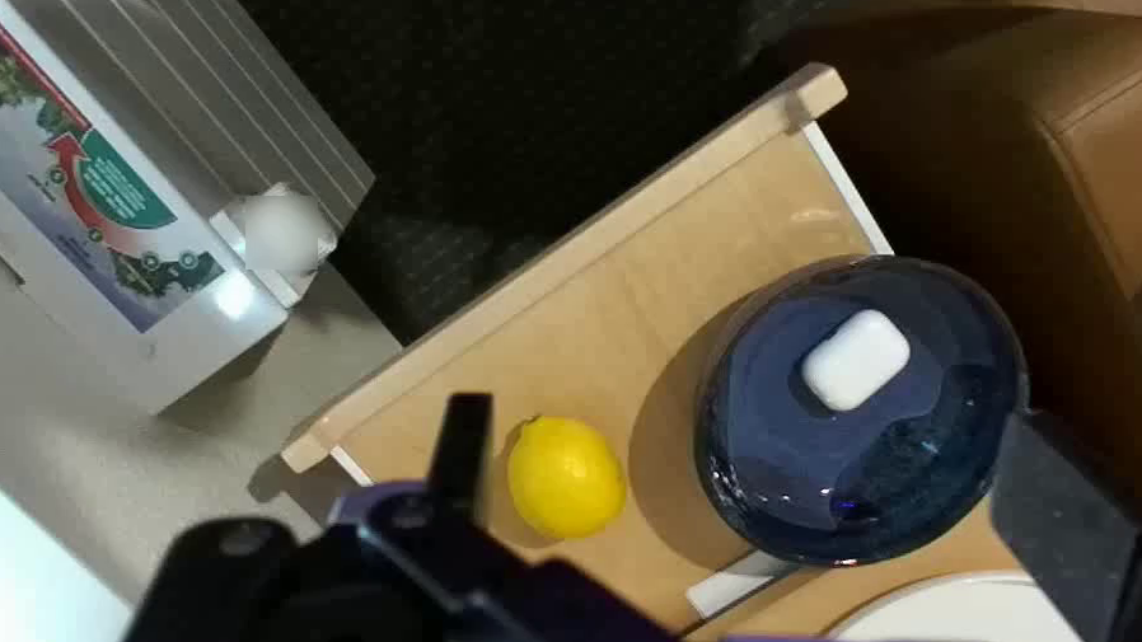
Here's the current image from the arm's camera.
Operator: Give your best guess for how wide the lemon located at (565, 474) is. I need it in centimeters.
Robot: approximately 6.6 cm
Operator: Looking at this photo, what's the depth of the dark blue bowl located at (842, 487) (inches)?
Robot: approximately 22.6 in
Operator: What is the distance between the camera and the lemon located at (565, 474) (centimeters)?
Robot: approximately 53.6 cm
